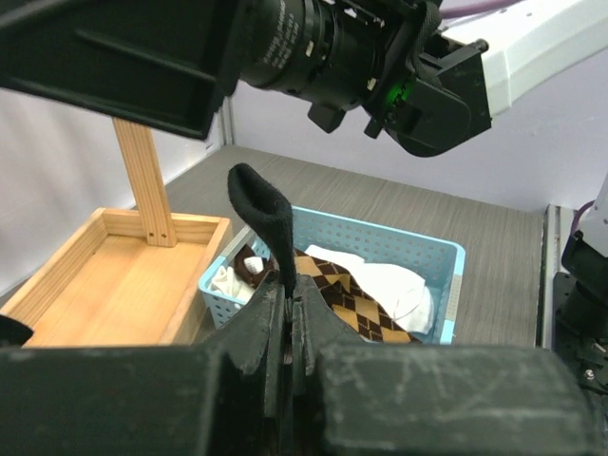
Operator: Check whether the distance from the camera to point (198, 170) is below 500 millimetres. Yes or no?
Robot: no
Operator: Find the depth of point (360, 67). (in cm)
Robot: around 24.1 centimetres
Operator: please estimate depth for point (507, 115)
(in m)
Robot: around 0.732 metres
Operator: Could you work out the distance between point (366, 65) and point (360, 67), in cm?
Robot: around 0.4 centimetres
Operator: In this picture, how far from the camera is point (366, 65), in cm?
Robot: around 24.3 centimetres
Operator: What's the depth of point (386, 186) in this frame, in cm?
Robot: around 84.9 centimetres
